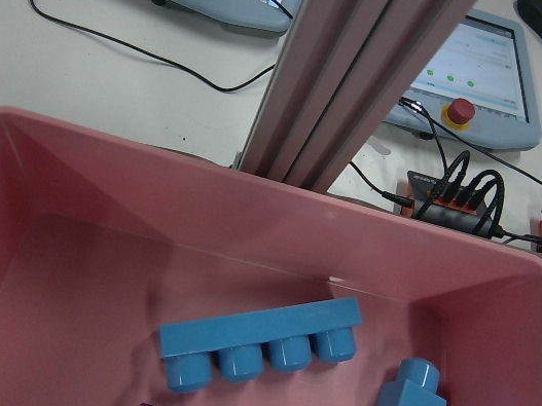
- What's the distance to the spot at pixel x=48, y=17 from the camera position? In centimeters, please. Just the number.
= 52.4
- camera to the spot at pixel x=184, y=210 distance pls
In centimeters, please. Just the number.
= 29.4
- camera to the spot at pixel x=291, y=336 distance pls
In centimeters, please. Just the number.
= 29.4
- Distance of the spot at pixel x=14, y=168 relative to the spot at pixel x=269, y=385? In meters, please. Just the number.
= 0.202
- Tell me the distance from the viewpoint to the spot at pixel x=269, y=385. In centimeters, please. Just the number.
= 30.9
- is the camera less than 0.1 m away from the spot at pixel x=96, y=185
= No
